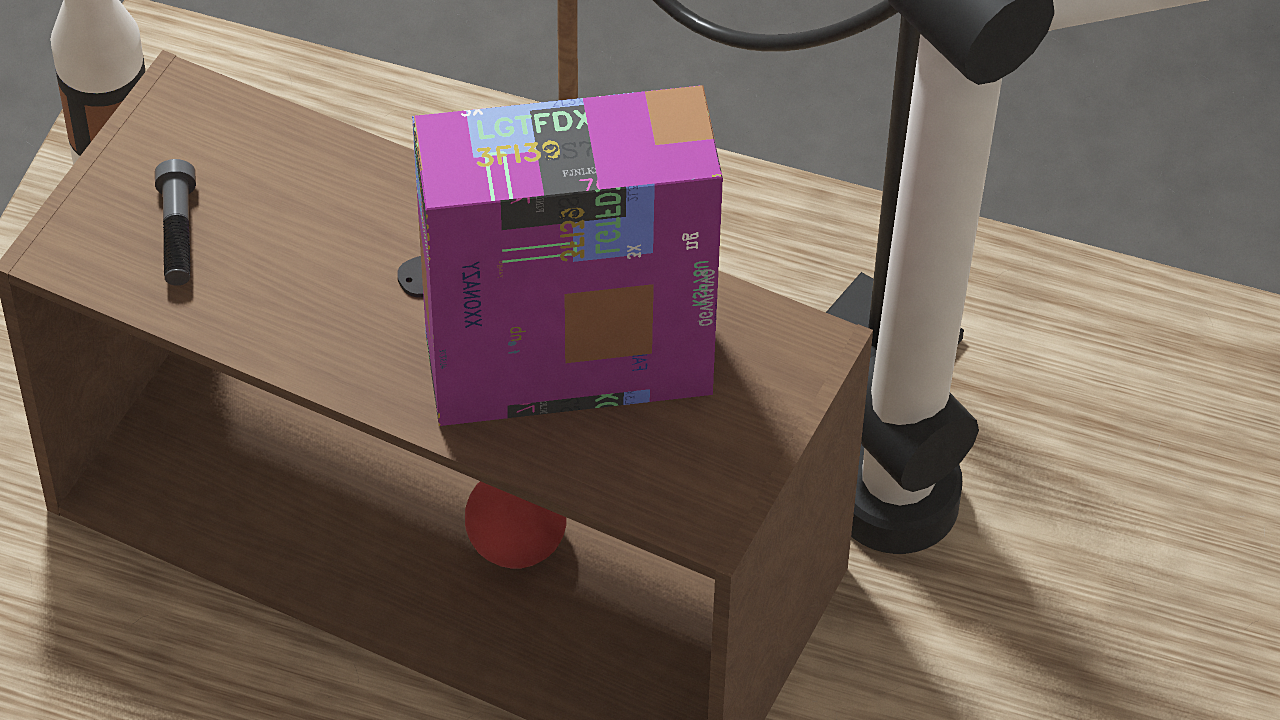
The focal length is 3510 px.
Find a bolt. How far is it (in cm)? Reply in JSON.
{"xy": [176, 217], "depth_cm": 210.6}
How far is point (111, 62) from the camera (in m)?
2.359
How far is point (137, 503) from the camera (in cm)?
230.4
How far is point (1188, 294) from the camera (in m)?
2.430
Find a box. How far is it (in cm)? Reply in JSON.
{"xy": [569, 253], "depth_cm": 192.7}
